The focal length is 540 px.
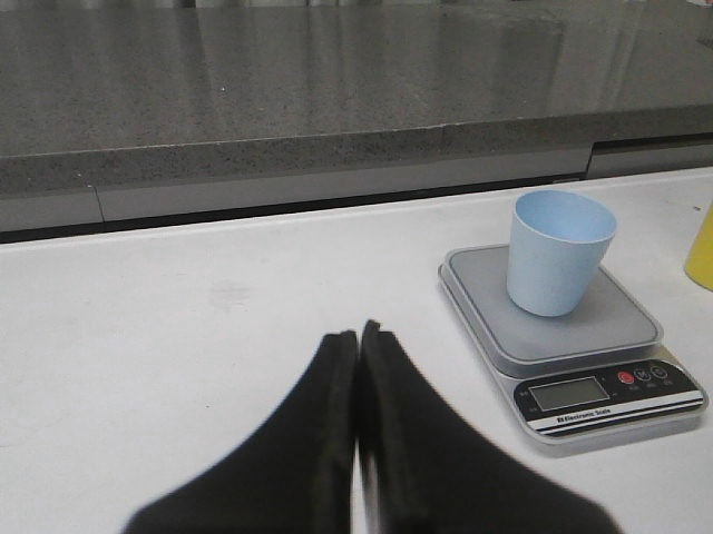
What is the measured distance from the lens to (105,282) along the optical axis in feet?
1.714

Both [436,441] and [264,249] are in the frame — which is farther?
[264,249]

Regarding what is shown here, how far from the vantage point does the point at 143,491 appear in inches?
13.87

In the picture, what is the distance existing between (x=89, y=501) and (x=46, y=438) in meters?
0.065

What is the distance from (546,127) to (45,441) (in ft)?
1.908

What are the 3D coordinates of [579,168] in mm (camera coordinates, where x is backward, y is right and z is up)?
(-716, 290, 96)

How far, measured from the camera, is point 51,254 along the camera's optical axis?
55.6 cm

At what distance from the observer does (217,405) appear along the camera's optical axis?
409mm

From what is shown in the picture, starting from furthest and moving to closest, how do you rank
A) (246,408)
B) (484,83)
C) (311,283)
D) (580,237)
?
(484,83), (311,283), (580,237), (246,408)

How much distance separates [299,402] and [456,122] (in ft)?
1.850

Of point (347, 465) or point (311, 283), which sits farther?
point (311, 283)

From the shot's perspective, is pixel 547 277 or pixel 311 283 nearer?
pixel 547 277

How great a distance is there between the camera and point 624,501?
1.160 ft

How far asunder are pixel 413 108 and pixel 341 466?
606mm

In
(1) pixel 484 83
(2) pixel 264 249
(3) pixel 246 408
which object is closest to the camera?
(3) pixel 246 408

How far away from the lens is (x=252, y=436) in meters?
0.078

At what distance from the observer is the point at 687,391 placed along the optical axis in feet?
1.328

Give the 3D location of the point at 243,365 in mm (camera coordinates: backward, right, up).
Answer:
(-441, -92, -99)

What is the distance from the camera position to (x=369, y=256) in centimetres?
56.6

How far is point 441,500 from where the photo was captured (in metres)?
0.061

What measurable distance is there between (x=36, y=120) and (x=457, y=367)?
50.6 centimetres

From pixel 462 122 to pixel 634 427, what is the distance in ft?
1.183

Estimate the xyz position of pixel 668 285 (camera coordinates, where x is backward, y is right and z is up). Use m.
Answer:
(-0.540, 0.305, -0.042)
